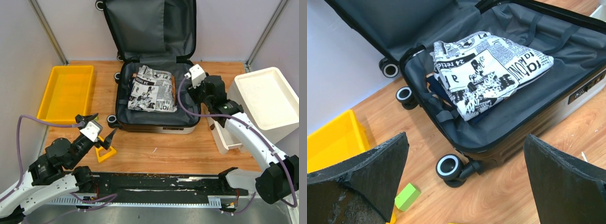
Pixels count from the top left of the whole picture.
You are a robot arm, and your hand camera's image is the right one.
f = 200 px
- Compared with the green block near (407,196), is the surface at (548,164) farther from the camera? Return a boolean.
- false
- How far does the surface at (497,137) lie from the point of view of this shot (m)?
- The surface at (497,137) sits about 0.425 meters away.
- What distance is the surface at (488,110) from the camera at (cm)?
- Depth: 45.2 centimeters.
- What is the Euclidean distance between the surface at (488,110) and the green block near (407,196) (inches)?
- They're about 9.8 inches apart.
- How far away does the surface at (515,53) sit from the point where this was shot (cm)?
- Roughly 45.2 centimeters from the viewpoint.
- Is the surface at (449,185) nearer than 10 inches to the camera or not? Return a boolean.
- false
